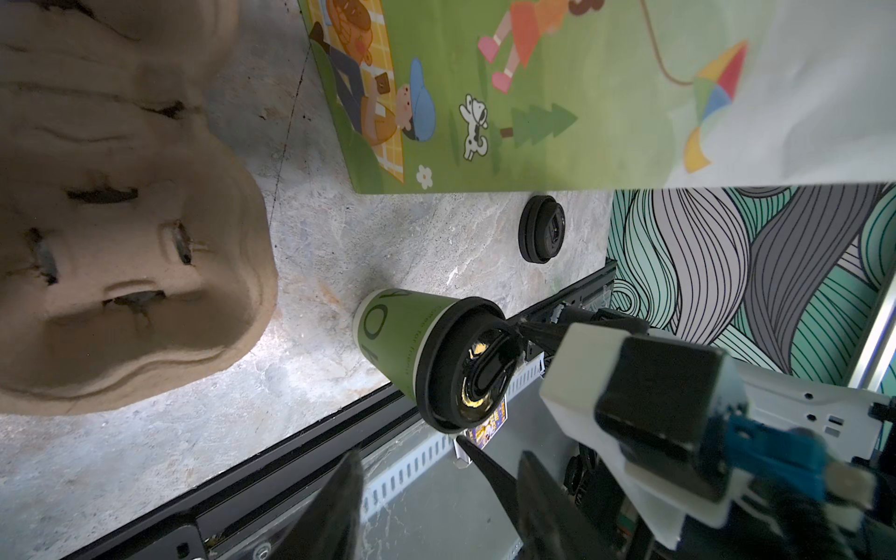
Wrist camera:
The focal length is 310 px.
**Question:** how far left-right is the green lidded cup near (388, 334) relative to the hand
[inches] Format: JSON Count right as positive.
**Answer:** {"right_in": -1.4}

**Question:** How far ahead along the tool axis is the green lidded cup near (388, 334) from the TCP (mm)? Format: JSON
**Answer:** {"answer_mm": 127}

